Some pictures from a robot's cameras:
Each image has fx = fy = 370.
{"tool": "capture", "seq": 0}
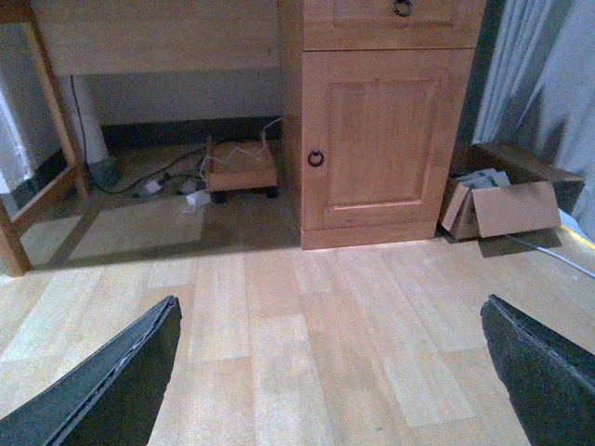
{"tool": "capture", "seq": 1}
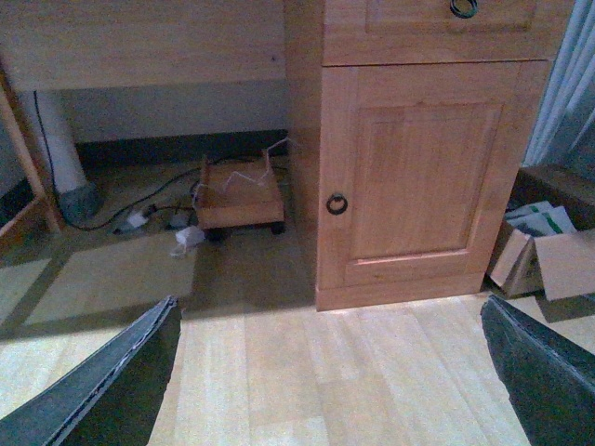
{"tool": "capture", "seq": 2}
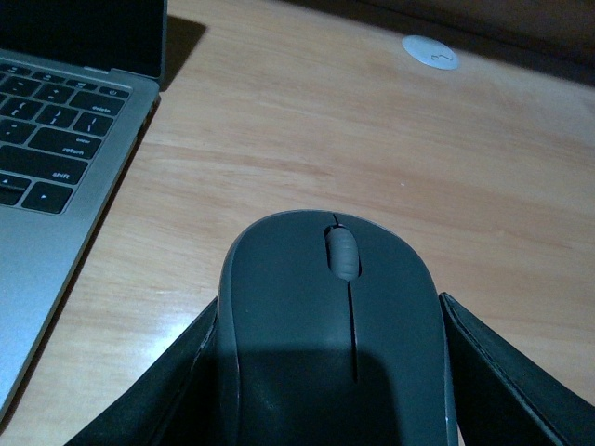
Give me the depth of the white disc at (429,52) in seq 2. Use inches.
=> 16.2 inches.
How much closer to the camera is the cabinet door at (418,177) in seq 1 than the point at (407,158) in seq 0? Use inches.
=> 9.9 inches.
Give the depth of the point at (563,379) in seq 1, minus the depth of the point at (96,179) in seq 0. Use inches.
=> -55.1 inches.
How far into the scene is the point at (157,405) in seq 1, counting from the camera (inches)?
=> 3.5 inches.
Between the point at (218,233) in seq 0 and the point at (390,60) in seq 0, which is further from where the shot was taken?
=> The point at (218,233) in seq 0.
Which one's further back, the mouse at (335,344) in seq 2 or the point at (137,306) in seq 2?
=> The point at (137,306) in seq 2.
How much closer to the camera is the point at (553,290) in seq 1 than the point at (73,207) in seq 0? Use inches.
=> 20.2 inches.
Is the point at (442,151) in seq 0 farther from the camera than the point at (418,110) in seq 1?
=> Yep.
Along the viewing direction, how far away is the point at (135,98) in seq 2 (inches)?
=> 9.3 inches.
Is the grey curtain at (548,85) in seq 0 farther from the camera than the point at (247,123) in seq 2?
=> Yep.
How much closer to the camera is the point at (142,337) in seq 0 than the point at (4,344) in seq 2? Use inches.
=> 2.1 inches.
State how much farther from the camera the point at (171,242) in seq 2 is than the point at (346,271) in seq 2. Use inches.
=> 4.2 inches.
